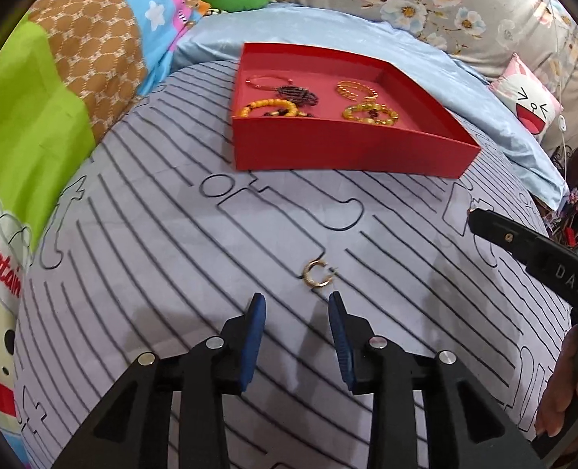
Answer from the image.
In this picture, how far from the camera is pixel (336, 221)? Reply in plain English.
Pixel (336, 221) sits 162 mm from the camera.

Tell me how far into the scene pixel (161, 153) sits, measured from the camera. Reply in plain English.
Judging by eye, pixel (161, 153) is 179 mm from the camera.

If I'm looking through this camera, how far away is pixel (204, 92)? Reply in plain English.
Pixel (204, 92) appears at a camera distance of 244 mm.

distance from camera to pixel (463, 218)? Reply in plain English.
From the viewpoint of this photo, pixel (463, 218) is 183 mm away.

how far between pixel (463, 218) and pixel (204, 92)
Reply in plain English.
The 3D distance between pixel (463, 218) and pixel (204, 92) comes to 328 mm.

